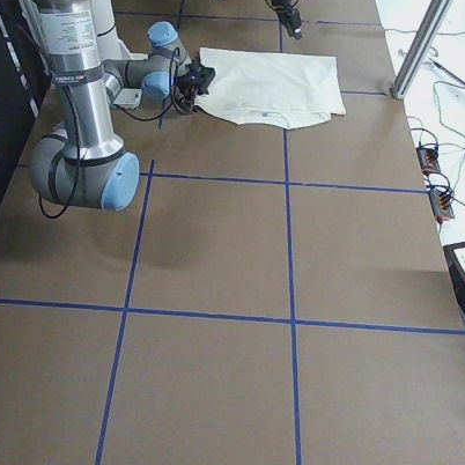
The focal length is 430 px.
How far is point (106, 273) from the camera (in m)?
1.074
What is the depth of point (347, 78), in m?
1.498
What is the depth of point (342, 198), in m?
1.212
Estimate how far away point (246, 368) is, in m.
0.946
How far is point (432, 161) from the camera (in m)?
1.377
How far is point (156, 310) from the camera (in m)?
1.021
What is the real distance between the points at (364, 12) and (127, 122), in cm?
109.4
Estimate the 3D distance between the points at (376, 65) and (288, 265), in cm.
88.2
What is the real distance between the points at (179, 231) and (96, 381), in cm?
40.8
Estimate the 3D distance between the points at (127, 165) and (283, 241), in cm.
50.5
